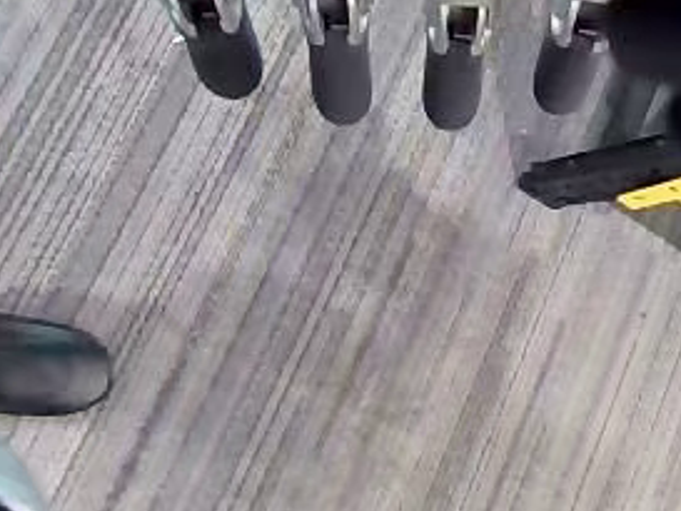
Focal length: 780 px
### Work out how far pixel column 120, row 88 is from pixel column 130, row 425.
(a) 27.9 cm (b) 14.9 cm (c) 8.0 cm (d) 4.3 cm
(a) 27.9 cm

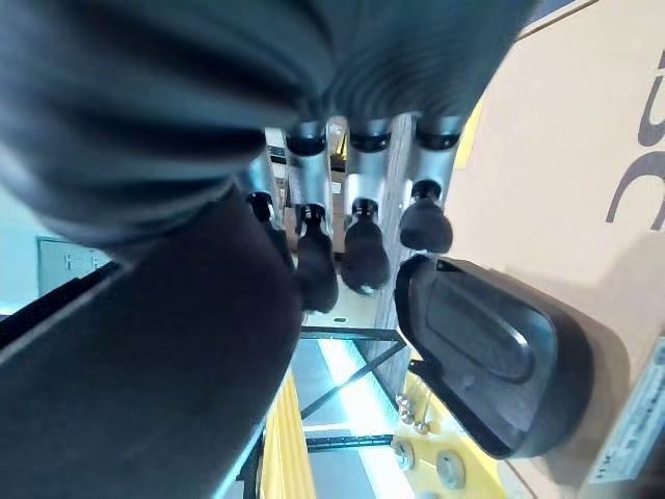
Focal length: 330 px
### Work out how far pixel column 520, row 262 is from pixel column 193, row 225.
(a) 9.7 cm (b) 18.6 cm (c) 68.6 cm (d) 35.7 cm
(d) 35.7 cm

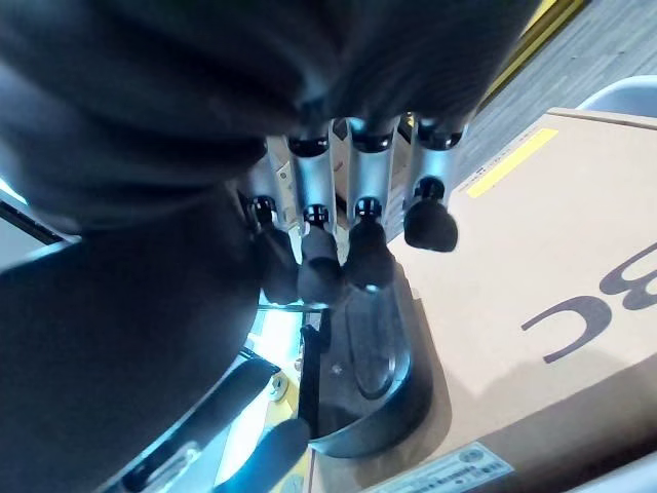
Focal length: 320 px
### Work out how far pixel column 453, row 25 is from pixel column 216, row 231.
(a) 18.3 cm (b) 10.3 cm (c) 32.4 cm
(b) 10.3 cm

